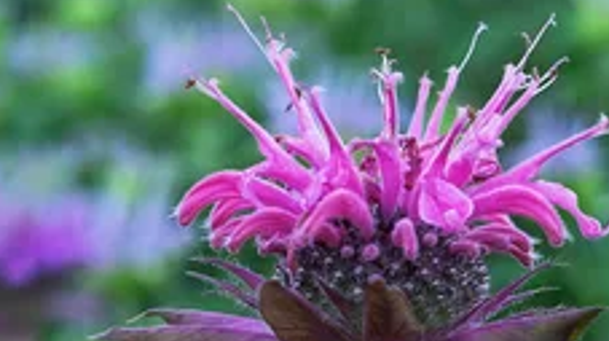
<question>The dark flower center located at 401,272 — how long is it?</question>
<answer>23 mm</answer>
<question>Looking at this photo, what's the depth of the dark flower center located at 401,272?</question>
<answer>302 mm</answer>
<question>How far back from the lens is the monarda flower head located at 384,272?</question>
<answer>301 mm</answer>
